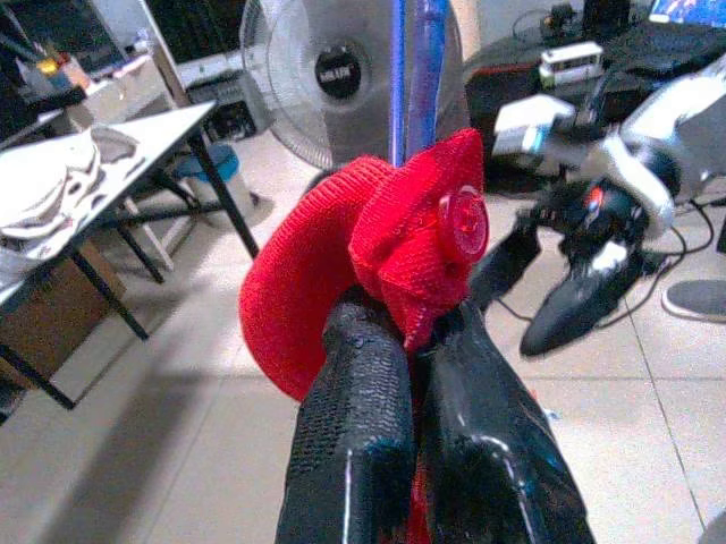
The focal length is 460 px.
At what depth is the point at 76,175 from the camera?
31.01 inches

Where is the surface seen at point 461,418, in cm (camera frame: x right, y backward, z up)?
(1.2, -5.8, -1.8)

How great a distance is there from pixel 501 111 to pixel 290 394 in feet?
0.75

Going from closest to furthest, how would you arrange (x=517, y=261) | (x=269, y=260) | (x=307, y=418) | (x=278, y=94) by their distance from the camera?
(x=307, y=418) < (x=269, y=260) < (x=517, y=261) < (x=278, y=94)

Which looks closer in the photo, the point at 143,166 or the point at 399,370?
the point at 399,370

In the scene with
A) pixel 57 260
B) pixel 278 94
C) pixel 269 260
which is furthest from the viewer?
pixel 278 94

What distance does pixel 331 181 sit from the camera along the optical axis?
86mm

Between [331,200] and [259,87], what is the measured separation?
103.8cm

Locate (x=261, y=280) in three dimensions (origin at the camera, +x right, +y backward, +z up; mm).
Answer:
(-23, -99, -1)

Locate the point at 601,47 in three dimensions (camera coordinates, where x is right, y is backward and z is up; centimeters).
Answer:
(65.1, -125.8, 63.3)

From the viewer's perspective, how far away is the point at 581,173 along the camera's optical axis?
257mm

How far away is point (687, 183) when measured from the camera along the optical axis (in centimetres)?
27.3

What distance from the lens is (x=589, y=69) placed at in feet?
3.97

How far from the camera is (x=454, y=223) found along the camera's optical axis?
0.07 metres

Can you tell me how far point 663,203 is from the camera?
24.7 centimetres

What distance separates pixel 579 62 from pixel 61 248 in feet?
4.11

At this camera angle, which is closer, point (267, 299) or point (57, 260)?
point (267, 299)

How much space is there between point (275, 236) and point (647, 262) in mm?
224

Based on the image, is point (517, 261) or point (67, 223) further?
point (67, 223)

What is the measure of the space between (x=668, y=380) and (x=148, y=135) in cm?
124.7

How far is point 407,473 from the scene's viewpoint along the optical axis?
0.189ft

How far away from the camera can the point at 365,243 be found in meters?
0.07
